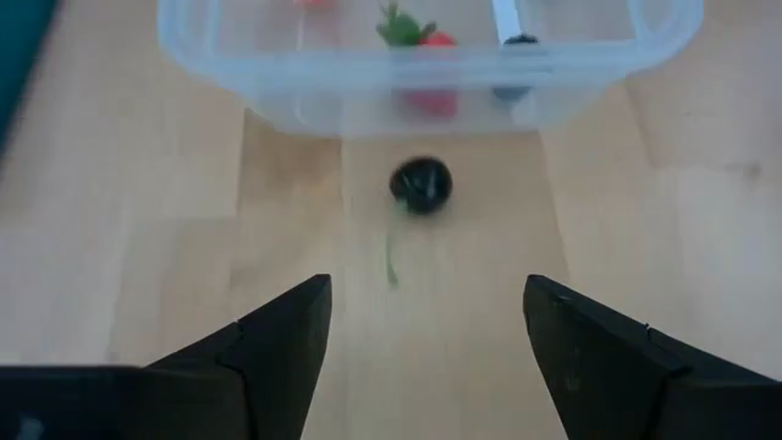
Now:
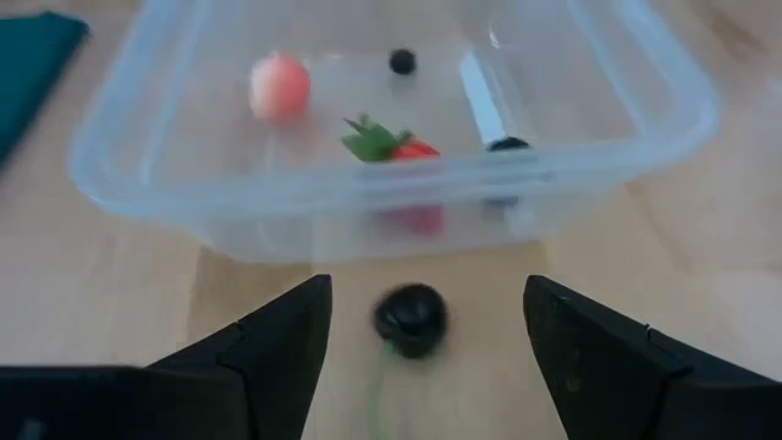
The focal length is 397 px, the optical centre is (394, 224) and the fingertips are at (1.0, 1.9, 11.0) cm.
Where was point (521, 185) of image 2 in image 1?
[528, 77]
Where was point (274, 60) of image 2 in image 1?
out of view
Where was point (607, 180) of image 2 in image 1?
[599, 76]
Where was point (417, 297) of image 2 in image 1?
[430, 169]
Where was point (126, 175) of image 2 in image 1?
[196, 42]
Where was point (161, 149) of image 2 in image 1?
[223, 26]
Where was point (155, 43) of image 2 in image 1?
out of view
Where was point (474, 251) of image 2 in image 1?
[481, 135]
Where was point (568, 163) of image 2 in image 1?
[571, 59]
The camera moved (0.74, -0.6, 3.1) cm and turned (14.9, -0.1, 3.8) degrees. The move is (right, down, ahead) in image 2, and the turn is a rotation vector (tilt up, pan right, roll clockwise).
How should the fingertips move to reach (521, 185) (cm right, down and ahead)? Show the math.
Same point in image 1: (528, 77)
Lens distortion: small
With the camera's turn undone = (528, 77) rotated by (-14.9, 0.1, -3.8) degrees = (514, 178)
Disparity in x = 514 - 521 = -7 px, too small to triangulate
Estimated depth ≈ 9.7 cm
Right of the camera = (x - centre x) * depth / focal length = (521 - 394) * 9.7 / 397 = 3.1 cm
Down from the camera = (y - centre y) * depth / focal length = (185 - 224) * 9.7 / 397 = -1.0 cm
From the fingertips = (right, down, depth) - fingertips = (3.1, -1.0, 9.7) - (1.0, 1.9, 11.0) = (2.1, -2.9, -1.3) cm
Is that point where the fingertips would close? no
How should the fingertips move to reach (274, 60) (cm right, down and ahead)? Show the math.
Same point in image 1: out of view, so can't triangulate
Estimated depth ≈ 18.2 cm
Right of the camera = (x - centre x) * depth / focal length = (274 - 394) * 18.2 / 397 = -5.5 cm
Down from the camera = (y - centre y) * depth / focal length = (60 - 224) * 18.2 / 397 = -7.5 cm
From the fingertips = (right, down, depth) - fingertips = (-5.5, -7.5, 18.2) - (1.0, 1.9, 11.0) = (-6.5, -9.4, 7.2) cm
Is that point where the fingertips would close? no
